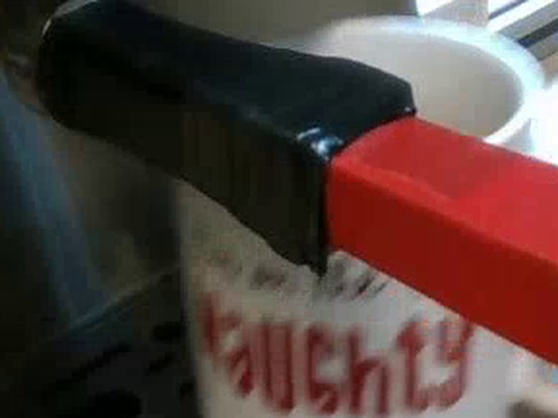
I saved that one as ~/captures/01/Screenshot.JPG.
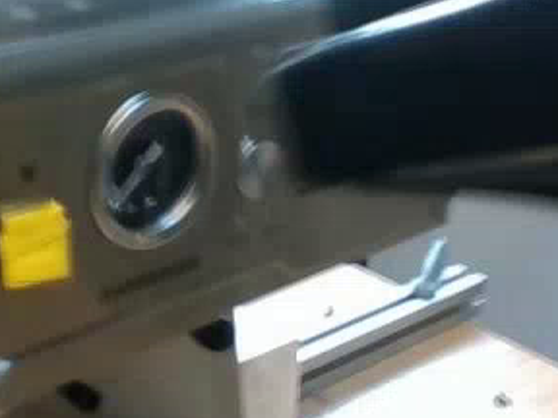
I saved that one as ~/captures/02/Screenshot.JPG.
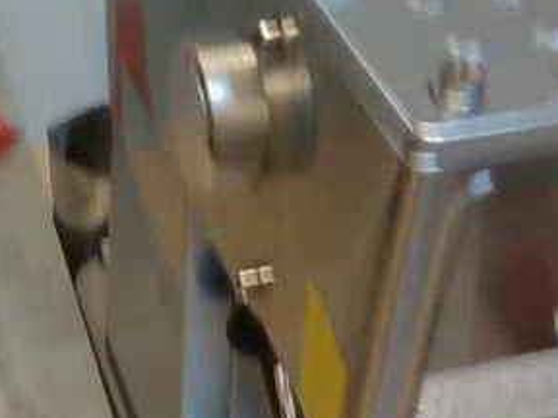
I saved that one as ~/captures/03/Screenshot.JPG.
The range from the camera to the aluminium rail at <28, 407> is 49.1 centimetres.
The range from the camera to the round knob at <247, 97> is 26.7 centimetres.
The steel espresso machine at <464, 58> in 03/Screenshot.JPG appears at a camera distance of 20.9 centimetres.
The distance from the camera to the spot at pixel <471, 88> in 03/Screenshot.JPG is 20.6 centimetres.
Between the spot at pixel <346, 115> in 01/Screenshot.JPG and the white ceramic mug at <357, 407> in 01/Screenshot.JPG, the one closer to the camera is the spot at pixel <346, 115> in 01/Screenshot.JPG.
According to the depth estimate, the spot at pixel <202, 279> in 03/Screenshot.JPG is 37.0 centimetres from the camera.
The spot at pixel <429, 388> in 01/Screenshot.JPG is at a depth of 25.2 centimetres.
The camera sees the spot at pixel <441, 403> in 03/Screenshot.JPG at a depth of 24.8 centimetres.
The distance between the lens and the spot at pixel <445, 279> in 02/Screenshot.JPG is 85.9 centimetres.
